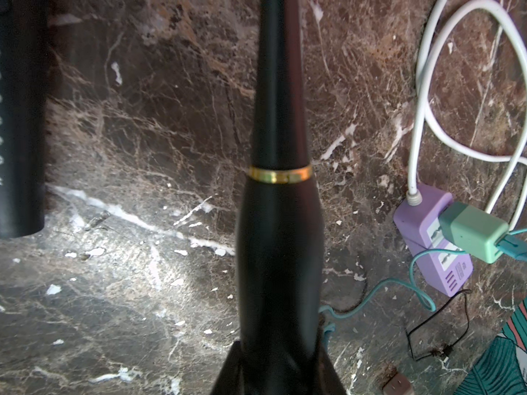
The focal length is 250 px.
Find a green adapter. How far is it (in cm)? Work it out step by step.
Pixel: (472, 229)
Endpoints: (463, 249), (482, 211)
Size in the image = sqrt((482 - 463)^2 + (249 - 211)^2) = 42 px
True size: about 3.8 cm
Distance from the camera = focal length * true size / size in the image = 250 * 3.8 / 42 = 22.6 cm
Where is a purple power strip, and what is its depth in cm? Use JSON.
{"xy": [446, 269], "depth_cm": 29.1}
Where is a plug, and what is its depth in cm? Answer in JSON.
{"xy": [399, 394], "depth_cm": 38.1}
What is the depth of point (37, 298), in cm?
14.4
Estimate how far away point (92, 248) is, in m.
0.148
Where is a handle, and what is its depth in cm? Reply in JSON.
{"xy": [3, 26], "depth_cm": 9.0}
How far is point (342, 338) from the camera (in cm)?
29.8
